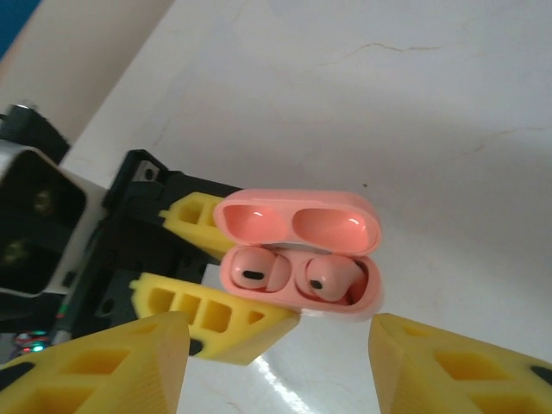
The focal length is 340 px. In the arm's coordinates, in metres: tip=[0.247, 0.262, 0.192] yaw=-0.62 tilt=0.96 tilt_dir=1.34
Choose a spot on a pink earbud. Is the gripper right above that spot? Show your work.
Pink earbud: pixel (330, 275)
Spot straight below the gripper: (396, 341)
Error right in the picture ~ 0.011 m (as if seen from straight overhead; perspective puts the point's pixel left of the landing spot)
Error up in the picture ~ 0.017 m
Picture right, in the arm's axes = (cos(yaw), sin(yaw)) = (cos(-0.62), sin(-0.62)) = (0.814, -0.581)
Picture up, in the arm's axes = (-sin(yaw), cos(yaw)) = (0.581, 0.814)
Move = error right * picture right + error up * picture up = 0.011 * (0.814, -0.581) + 0.017 * (0.581, 0.814) = (0.019, 0.007) m
New position = tip + move = (0.247, 0.262) + (0.019, 0.007) = (0.266, 0.269) m
Distance to move = sqrt(0.019**2 + 0.007**2) = 0.02025 m
Lined up (within 0.02 m)? 0.02025 >= 0.02, so no
